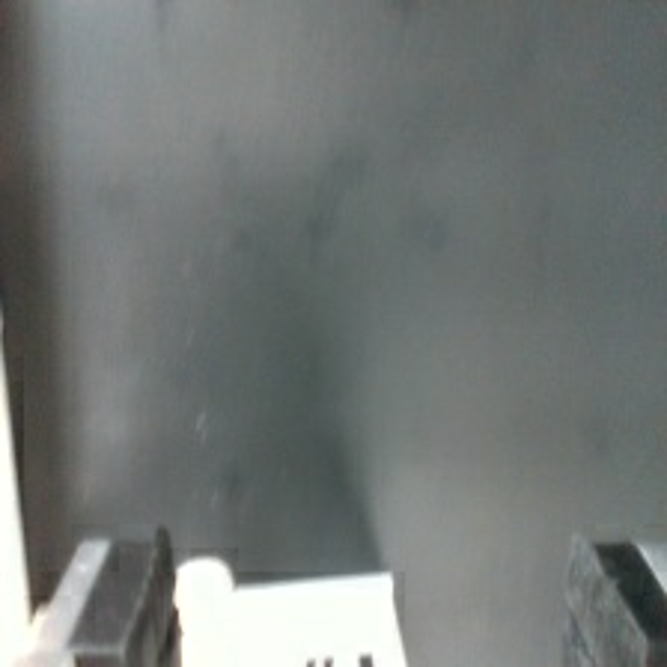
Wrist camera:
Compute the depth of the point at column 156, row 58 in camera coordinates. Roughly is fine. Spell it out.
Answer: One hundred thirty-one millimetres
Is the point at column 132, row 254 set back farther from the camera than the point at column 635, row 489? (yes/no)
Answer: No
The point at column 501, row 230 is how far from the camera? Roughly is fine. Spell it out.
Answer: One hundred forty-six millimetres
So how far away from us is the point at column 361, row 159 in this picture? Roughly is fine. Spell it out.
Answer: One hundred thirty-nine millimetres
